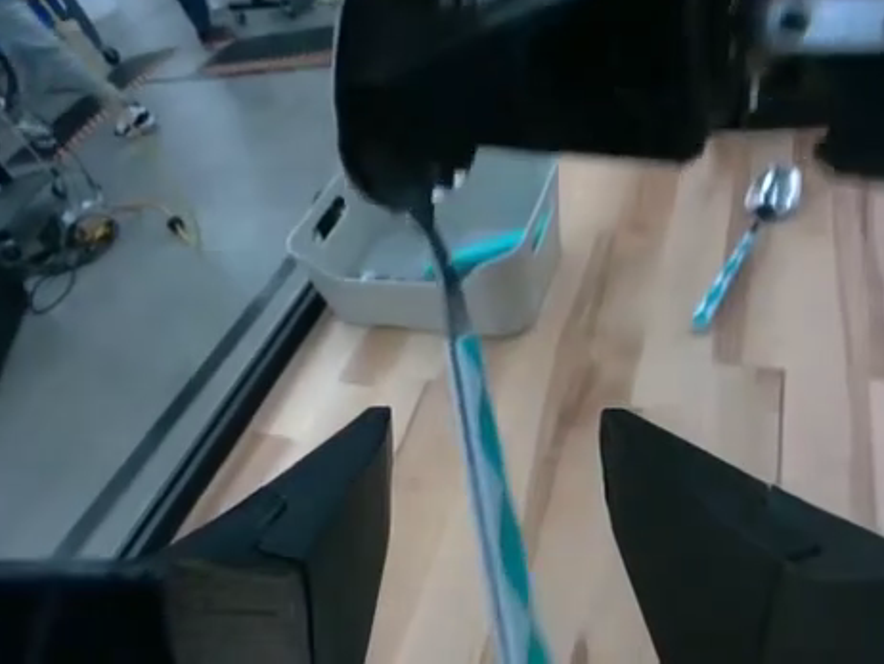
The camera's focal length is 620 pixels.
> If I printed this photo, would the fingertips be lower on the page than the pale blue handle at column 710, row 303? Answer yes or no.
Yes.
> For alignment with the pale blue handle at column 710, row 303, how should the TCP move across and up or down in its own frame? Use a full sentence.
The in-plane displacement from the gripper axis to the pale blue handle at column 710, row 303 amounts to 0.174 meters to the right and 0.075 meters down.
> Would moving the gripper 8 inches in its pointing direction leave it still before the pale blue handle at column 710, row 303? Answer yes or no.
Yes.
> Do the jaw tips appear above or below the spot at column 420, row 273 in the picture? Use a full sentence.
In the picture, the jaw tips are below the spot at column 420, row 273.
